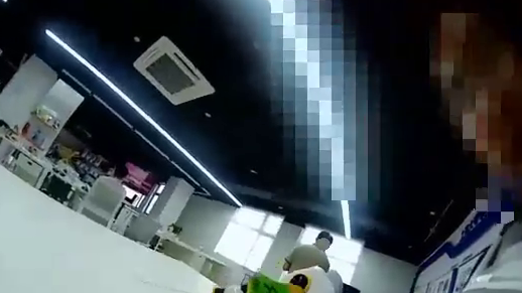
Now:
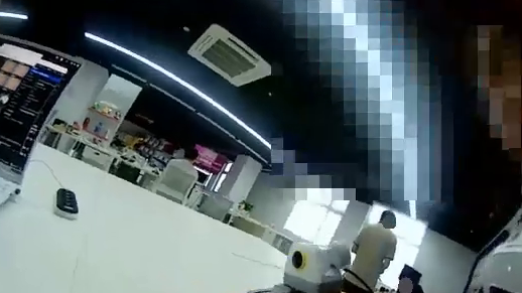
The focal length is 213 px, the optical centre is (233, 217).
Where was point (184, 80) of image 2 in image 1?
[126, 93]
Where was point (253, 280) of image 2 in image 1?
out of view
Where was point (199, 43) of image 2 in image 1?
[145, 56]
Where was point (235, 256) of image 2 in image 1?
[140, 282]
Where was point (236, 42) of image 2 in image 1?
[181, 58]
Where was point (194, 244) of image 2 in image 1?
[92, 267]
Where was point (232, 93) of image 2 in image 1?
[169, 111]
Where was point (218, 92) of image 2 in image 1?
[156, 109]
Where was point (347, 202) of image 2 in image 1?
[278, 225]
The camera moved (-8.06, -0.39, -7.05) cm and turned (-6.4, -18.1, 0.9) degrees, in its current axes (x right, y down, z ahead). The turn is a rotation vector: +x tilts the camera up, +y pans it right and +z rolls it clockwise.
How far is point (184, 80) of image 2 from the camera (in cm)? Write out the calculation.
Match in image 1: (126, 93)
Lens distortion: too large to triangulate
Depth by eye ≈ 317.6 cm
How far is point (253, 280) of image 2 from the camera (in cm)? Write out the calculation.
Match in image 1: out of view, so can't triangulate
Depth by eye ≈ 52.4 cm
